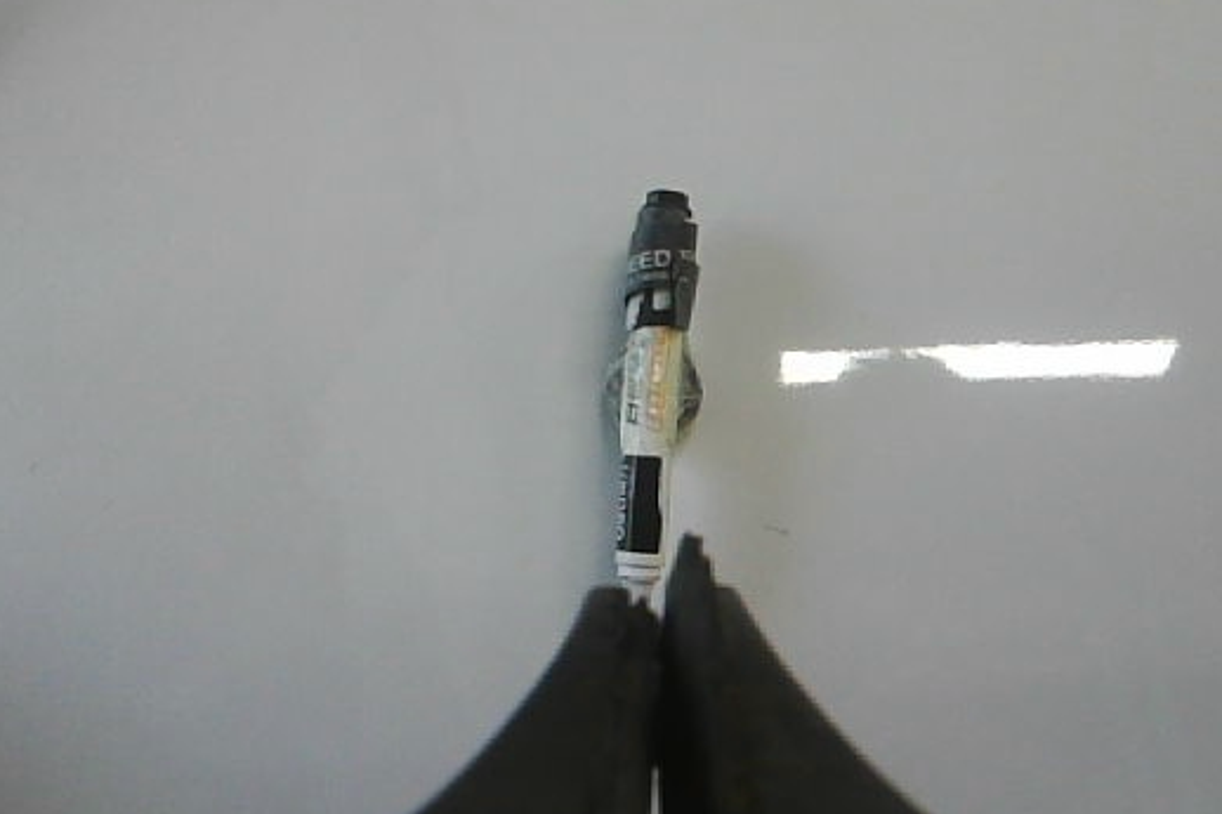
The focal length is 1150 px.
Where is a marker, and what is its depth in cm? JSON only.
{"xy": [657, 392], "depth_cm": 34.0}
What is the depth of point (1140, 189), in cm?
36.2
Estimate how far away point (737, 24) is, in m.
0.371
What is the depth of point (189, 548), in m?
0.367
